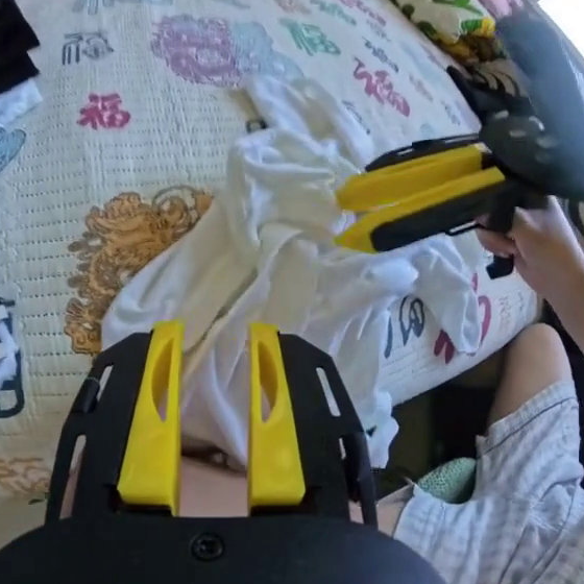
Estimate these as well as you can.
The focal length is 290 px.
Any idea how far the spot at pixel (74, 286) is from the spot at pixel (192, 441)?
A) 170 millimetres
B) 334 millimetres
A) 170 millimetres
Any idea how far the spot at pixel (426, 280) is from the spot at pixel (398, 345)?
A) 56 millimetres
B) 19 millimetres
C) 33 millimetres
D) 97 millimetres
D) 97 millimetres
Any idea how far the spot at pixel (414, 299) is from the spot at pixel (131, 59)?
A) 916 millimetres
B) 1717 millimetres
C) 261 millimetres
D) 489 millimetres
D) 489 millimetres
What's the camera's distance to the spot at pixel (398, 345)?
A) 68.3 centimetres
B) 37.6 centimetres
B) 37.6 centimetres
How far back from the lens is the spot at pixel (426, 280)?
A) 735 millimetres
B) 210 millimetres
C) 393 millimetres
C) 393 millimetres
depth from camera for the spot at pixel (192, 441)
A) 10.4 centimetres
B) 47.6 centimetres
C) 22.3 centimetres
C) 22.3 centimetres
